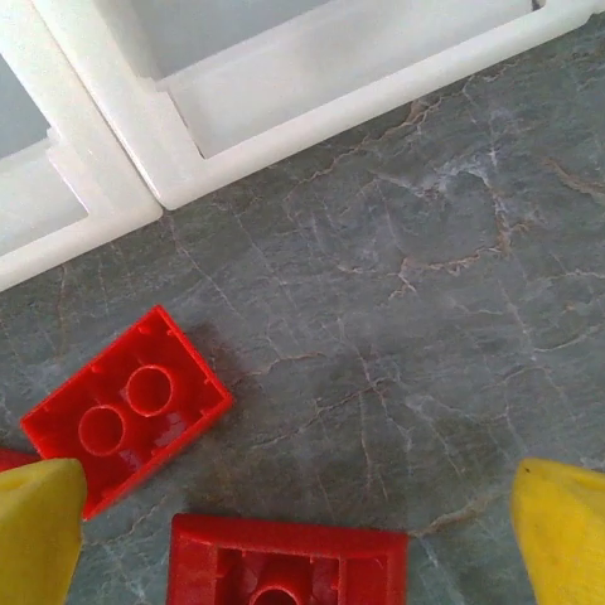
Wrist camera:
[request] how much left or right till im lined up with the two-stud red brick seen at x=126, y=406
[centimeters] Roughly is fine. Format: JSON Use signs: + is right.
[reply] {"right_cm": -5}
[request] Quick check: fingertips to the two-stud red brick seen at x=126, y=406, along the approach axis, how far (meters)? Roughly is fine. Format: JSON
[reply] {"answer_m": 0.04}
